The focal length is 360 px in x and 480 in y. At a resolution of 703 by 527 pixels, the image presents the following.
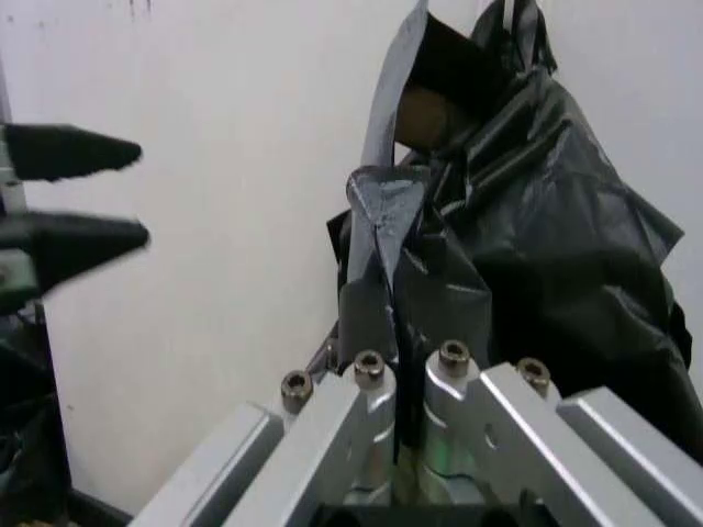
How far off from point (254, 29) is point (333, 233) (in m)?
0.204

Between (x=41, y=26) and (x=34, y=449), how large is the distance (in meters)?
0.552

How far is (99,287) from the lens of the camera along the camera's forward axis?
22.82 inches

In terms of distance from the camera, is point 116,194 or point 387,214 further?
point 116,194

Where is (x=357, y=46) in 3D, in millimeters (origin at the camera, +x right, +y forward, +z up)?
(9, 366, 171)

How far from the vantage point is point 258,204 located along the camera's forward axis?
0.440 metres

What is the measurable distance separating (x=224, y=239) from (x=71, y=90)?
315mm

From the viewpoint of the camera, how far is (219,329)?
1.626ft

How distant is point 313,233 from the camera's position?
41.7cm

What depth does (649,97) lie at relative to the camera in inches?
11.16

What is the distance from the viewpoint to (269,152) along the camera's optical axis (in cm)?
42.2

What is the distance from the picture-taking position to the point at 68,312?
0.621 m

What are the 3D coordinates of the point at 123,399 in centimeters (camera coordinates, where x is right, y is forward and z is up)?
(-38.4, 60.2, -16.8)

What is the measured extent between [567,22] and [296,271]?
12.80 inches

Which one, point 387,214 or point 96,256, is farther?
point 96,256

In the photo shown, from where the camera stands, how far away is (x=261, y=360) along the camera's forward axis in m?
0.475

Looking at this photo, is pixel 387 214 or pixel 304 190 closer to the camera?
pixel 387 214

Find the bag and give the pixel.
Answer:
[538, 240]
